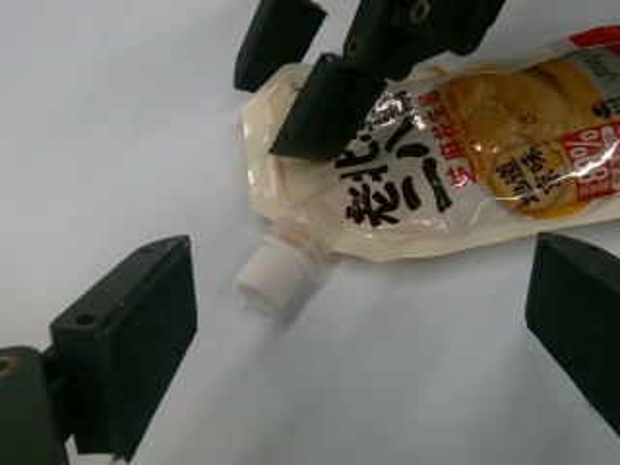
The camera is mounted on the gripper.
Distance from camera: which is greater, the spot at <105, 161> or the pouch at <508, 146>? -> spot at <105, 161>
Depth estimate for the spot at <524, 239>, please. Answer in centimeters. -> 14.1
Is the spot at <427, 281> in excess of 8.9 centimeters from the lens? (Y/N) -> Y.
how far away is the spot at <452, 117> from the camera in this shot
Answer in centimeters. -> 15.1
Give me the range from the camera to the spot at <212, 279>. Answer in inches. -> 5.7
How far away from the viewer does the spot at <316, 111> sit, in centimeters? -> 13.0
